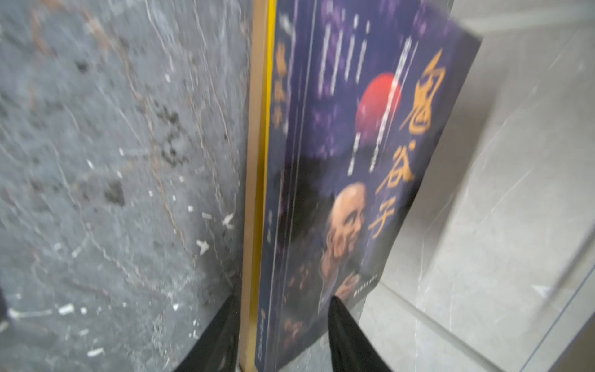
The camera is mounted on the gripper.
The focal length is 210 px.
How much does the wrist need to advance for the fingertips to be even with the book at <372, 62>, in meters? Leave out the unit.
0.049
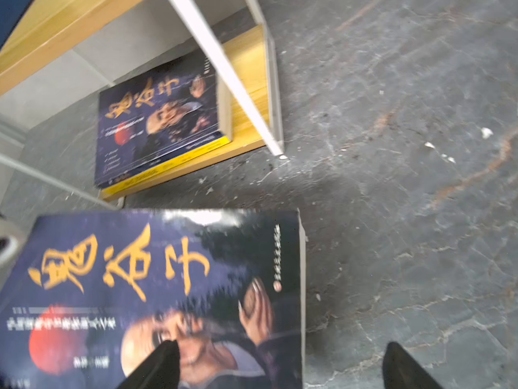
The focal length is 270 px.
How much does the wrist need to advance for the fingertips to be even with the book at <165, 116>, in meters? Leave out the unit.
0.301
